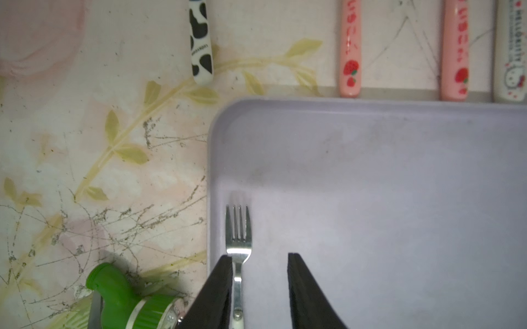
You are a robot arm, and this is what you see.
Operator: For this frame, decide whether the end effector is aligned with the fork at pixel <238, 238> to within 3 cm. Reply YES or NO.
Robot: NO.
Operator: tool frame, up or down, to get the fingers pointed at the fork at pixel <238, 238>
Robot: down
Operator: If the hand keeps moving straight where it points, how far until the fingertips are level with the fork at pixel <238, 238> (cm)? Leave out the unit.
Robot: 6
